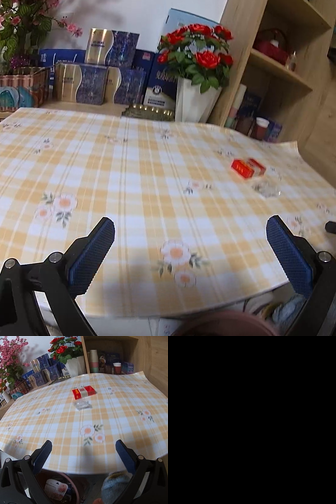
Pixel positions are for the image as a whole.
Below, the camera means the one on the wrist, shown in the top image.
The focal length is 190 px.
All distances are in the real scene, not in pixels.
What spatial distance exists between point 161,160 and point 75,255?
1.146 ft

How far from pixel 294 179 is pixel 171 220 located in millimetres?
468

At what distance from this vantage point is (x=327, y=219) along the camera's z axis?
0.357 m

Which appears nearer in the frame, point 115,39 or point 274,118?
point 115,39

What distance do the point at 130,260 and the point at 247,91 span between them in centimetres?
105.1

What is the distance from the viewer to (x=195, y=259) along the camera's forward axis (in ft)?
0.731

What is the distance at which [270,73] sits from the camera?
82.7 cm

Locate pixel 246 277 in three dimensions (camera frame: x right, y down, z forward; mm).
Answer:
(100, 148, 206)

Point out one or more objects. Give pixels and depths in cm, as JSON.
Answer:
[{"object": "tabletop", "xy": [117, 174], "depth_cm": 33.5}]

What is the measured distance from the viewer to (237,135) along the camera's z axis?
70.0 centimetres

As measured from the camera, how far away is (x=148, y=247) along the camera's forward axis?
226 millimetres

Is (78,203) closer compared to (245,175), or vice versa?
(78,203)

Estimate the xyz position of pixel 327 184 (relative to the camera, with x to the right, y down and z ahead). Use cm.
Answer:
(65.3, 7.2, 57.2)

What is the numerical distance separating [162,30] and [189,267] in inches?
35.58

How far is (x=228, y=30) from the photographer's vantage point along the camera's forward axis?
51.5 centimetres

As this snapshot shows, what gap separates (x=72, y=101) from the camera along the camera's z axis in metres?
0.705

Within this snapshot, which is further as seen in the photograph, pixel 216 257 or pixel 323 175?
pixel 323 175

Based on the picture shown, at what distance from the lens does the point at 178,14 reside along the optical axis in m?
0.654
